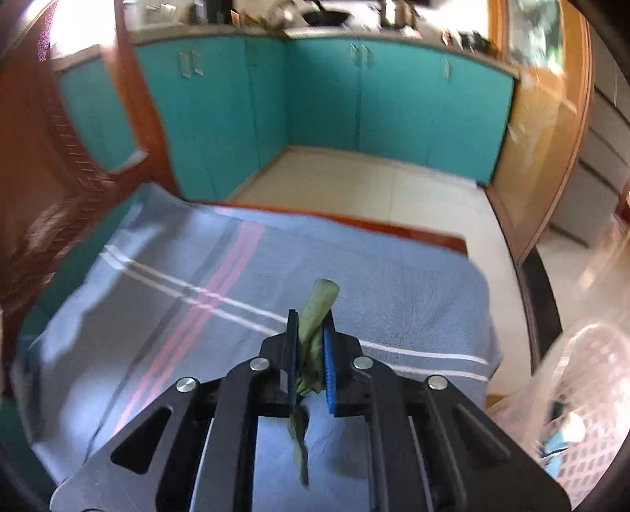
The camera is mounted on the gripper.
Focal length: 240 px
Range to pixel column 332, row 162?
Pixel column 332, row 162 is at a depth of 51.7 in.
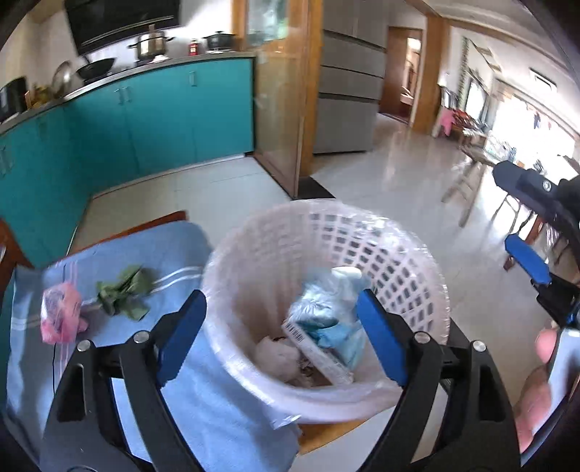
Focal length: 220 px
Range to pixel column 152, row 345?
Pixel column 152, row 345 is at a depth of 2.5 in.
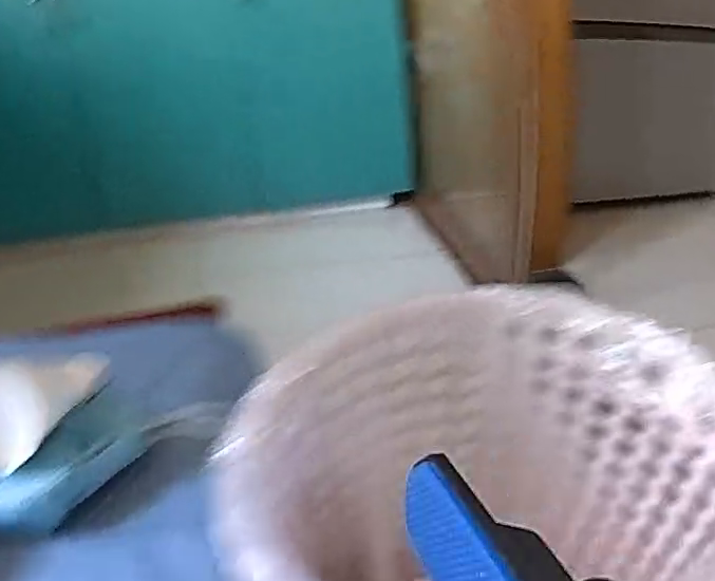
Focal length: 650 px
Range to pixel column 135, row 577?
Pixel column 135, row 577 is at a depth of 10.6 in.
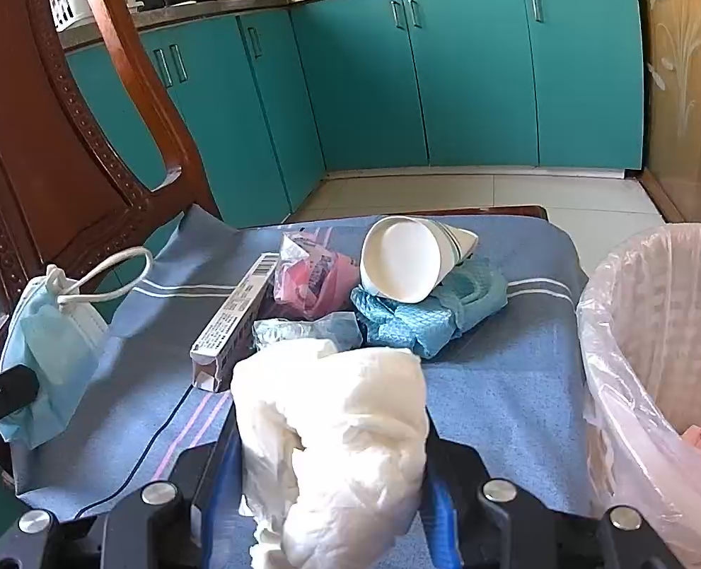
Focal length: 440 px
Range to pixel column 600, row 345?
Pixel column 600, row 345 is at a depth of 7.6 in.
